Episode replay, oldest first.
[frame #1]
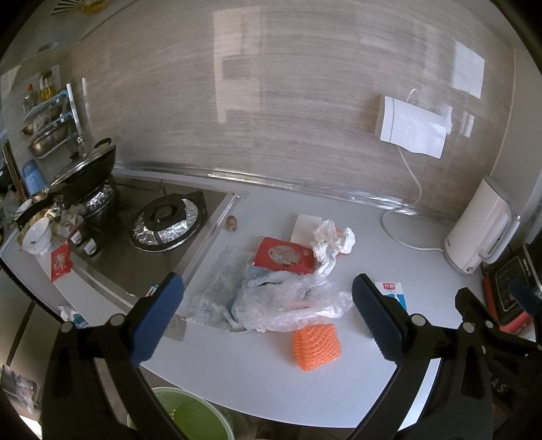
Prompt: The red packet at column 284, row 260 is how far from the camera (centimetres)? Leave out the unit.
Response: 41.0

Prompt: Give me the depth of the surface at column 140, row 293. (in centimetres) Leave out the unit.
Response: 34.7

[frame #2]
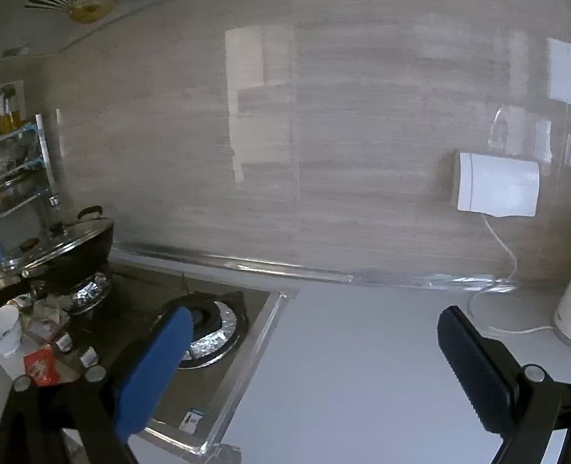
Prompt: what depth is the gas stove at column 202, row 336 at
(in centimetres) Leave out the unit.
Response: 52.6

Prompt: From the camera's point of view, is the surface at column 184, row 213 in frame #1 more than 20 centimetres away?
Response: yes

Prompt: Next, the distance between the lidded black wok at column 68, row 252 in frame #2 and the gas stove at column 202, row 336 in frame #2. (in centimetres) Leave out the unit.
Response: 35.6

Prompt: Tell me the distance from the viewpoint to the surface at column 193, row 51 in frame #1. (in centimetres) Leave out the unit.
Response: 41.0

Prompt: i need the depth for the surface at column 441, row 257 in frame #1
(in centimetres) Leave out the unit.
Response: 42.2

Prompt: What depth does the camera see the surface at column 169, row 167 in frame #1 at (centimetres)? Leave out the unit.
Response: 70.7

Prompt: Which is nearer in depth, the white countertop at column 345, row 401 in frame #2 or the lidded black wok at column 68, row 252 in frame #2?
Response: white countertop

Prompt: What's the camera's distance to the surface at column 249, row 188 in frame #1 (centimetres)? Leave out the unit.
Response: 63.1

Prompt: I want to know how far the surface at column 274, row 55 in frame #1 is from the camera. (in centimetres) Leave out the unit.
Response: 38.7

